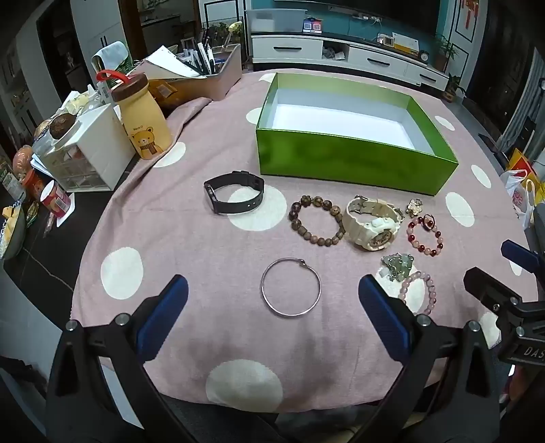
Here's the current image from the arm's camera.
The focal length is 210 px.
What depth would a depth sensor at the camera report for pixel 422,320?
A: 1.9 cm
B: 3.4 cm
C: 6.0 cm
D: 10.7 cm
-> C
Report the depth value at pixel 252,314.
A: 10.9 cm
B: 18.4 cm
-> B
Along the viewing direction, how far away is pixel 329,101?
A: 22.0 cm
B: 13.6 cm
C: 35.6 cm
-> C
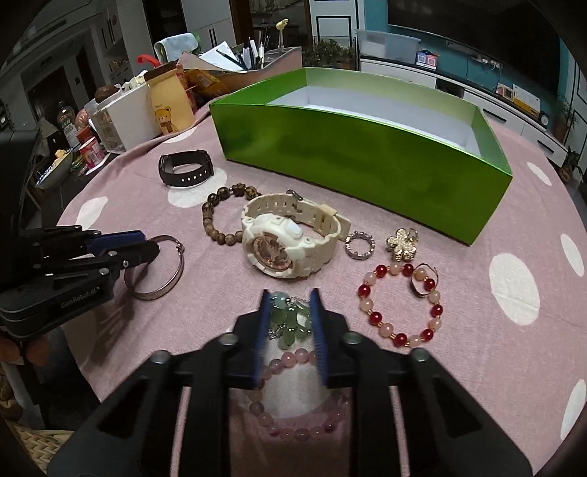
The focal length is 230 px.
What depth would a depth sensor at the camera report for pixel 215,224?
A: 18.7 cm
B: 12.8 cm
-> A
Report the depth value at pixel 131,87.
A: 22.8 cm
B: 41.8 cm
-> B
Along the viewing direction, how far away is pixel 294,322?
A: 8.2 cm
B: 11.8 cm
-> B
